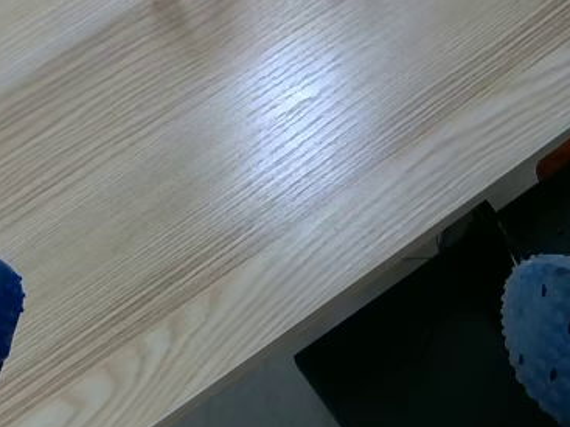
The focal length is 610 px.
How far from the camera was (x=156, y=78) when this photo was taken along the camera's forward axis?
31.8 cm

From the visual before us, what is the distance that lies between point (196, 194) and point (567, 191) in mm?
349

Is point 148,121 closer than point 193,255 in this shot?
No

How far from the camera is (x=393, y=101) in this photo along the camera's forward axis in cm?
29.9

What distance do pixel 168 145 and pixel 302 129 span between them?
65 millimetres

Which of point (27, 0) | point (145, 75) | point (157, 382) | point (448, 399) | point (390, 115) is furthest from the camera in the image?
point (448, 399)

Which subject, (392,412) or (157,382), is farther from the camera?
(392,412)

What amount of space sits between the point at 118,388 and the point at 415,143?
6.75 inches

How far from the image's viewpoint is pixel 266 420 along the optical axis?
3.038ft

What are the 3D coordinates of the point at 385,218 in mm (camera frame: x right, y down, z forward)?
(43, 2, 274)

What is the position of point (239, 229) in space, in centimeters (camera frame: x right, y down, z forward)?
(-2.1, 0.7, 27.8)

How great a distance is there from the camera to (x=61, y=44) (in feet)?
1.10

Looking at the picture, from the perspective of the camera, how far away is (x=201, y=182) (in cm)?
29.0

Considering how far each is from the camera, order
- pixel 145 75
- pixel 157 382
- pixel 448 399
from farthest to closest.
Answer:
pixel 448 399, pixel 145 75, pixel 157 382

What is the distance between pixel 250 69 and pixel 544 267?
23.6cm

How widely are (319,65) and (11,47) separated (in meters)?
0.17

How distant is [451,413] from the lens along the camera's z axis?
1.497ft

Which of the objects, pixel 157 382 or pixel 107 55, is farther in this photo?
pixel 107 55

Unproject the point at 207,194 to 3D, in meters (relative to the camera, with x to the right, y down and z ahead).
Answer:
(-0.037, -0.009, 0.286)

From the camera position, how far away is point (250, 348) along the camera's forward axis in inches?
10.00

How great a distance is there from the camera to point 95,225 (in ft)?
0.93

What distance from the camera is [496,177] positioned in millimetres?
279

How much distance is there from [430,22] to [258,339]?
0.18 meters
